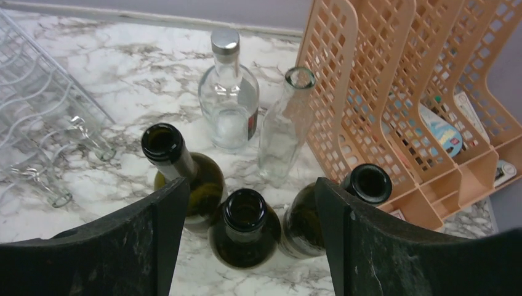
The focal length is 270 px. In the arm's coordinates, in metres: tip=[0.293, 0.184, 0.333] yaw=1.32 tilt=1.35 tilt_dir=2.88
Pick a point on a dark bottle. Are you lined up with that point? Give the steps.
Dark bottle: at (367, 183)
Spot straight below the gripper: (252, 197)
Gap right in the picture ~ 0.078 m
Gap up in the picture ~ 0.012 m
Picture right, in the arm's axes = (cos(yaw), sin(yaw)) = (cos(1.32), sin(1.32)) = (0.248, 0.969)
Picture up, in the arm's axes = (-sin(yaw), cos(yaw)) = (-0.969, 0.248)
Move = gap right * picture right + gap up * picture up = 0.078 * (0.248, 0.969) + 0.012 * (-0.969, 0.248) = (0.008, 0.079) m
Goal = tip + move = (0.293, 0.184) + (0.008, 0.079) = (0.301, 0.263) m
Length of the move = sqrt(0.008**2 + 0.079**2) = 0.079 m
Lined up (within 0.02 m)? 0.079 >= 0.02, so no
